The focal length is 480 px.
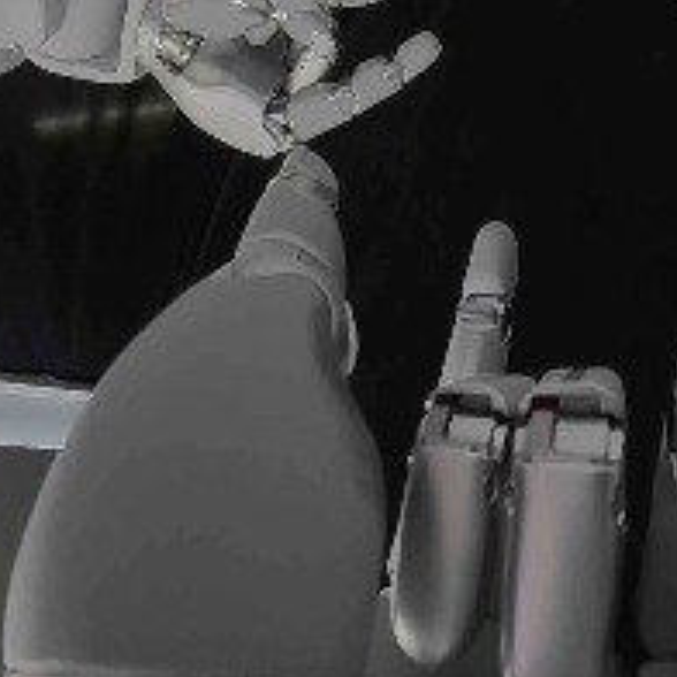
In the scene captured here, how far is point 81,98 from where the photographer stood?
1.02m

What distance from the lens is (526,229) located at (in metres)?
0.54

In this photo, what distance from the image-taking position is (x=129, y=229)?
1.32m

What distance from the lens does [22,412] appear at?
131.0 centimetres

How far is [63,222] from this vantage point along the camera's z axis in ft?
3.89

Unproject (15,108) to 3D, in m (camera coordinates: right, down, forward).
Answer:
(-0.796, -0.443, 0.939)

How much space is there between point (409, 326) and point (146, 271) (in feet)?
3.45

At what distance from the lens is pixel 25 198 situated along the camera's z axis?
3.549ft

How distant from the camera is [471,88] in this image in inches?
24.19

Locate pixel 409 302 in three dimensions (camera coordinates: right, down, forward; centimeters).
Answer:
(10.5, -4.4, 69.4)

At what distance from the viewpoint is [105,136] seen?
3.640ft

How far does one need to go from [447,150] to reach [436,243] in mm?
113

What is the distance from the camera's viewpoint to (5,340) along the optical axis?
1291mm

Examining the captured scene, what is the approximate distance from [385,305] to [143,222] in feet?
3.02

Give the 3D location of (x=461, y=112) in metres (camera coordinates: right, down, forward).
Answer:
(0.175, -0.264, 0.631)
